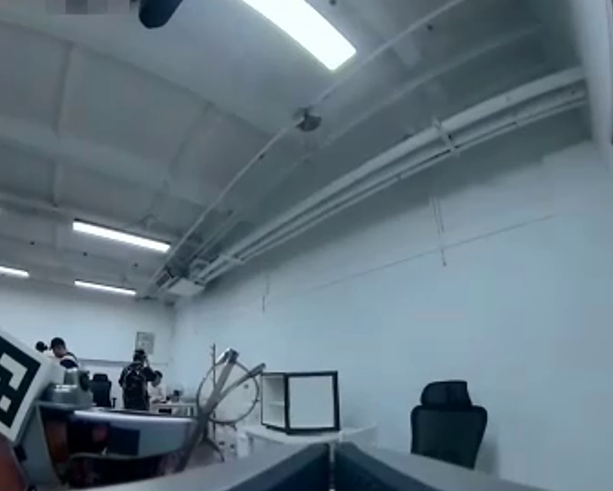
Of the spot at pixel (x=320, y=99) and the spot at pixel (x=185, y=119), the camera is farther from the spot at pixel (x=185, y=119).
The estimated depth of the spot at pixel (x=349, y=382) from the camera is 7.4 feet.
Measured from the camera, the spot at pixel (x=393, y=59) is 7.0 feet away.
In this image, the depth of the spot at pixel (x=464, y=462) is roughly 3.5 feet.
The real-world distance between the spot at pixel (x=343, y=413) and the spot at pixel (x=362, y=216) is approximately 6.4 feet.
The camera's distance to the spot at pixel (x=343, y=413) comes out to 7.2 feet.
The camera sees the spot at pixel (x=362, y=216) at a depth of 9.2 feet.
